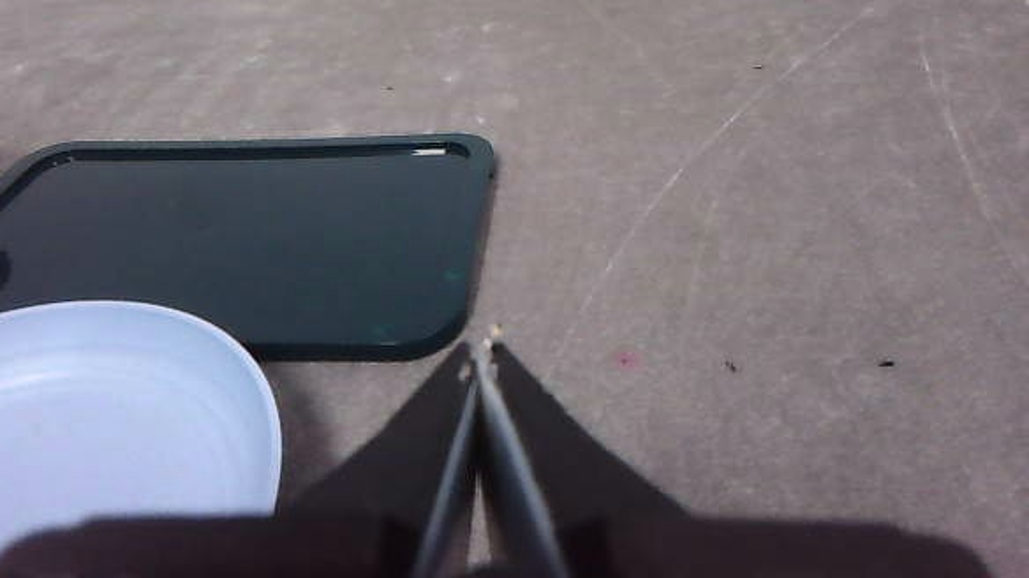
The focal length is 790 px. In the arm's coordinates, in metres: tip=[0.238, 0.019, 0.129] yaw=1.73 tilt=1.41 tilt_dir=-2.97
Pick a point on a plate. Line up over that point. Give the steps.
Plate: at (64, 413)
Spot straight below the gripper: below the image
Offset right in the image ≈ -0.164 m
Offset up in the image ≈ 0.130 m
Image right, in the arm's axes = (cos(yaw), sin(yaw)) = (cos(1.73), sin(1.73)) = (-0.159, 0.987)
Image up, in the arm's axes = (-sin(yaw), cos(yaw)) = (-0.987, -0.159)
Move = offset right × image right + offset up × image up = -0.164 × (-0.159, 0.987) + 0.130 × (-0.987, -0.159) = (-0.102, -0.183) m
New position = tip + move = (0.238, 0.019) + (-0.102, -0.183) = (0.136, -0.164) m
Distance to move = √((-0.102)² + (-0.183)²) = 0.210 m
Lined up before moving (within 0.02 m)? 0.210 ≥ 0.02, so no
